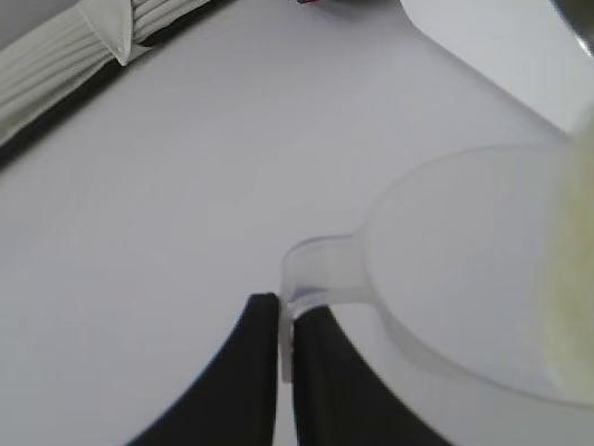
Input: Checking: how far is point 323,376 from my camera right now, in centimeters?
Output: 8.8 cm
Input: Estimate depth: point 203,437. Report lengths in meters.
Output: 0.071 m
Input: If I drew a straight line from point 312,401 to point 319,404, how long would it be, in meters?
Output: 0.002 m
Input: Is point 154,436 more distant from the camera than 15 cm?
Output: no
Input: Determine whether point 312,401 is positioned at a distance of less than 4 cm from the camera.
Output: no
